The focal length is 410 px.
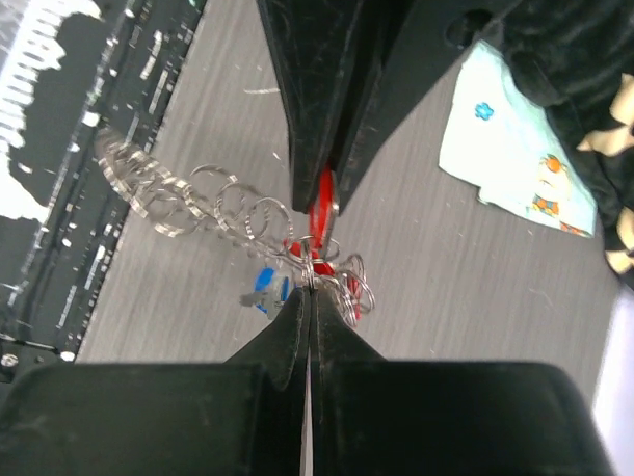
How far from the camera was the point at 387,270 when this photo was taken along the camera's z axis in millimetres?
486

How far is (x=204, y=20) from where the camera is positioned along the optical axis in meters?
0.411

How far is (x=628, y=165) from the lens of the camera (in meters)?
0.533

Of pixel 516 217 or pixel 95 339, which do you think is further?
pixel 516 217

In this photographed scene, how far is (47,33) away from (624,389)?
0.856 meters

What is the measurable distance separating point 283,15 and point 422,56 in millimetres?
29

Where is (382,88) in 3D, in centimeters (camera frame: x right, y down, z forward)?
(1.5, -3.3, 9.2)

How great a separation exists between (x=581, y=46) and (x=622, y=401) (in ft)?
1.690

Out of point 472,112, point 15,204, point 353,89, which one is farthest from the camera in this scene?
point 472,112

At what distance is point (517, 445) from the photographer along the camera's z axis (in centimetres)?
3.0

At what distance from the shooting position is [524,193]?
560 millimetres

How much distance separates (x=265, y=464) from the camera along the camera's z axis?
0.163 ft

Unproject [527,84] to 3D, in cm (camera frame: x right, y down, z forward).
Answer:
(27.9, -20.3, 54.1)

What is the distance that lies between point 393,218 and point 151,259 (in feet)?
0.895

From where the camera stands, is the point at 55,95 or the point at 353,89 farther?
the point at 55,95

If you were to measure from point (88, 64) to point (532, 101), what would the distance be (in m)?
0.539

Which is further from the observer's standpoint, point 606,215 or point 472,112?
point 606,215

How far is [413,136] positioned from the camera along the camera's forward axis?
50.2 cm

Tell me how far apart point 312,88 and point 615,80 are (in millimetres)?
538

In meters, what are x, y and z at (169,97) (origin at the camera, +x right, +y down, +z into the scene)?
(-0.143, -0.137, 0.398)

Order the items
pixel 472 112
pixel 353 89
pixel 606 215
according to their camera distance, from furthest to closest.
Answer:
pixel 606 215, pixel 472 112, pixel 353 89

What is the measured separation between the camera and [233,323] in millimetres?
417

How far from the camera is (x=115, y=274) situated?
378mm
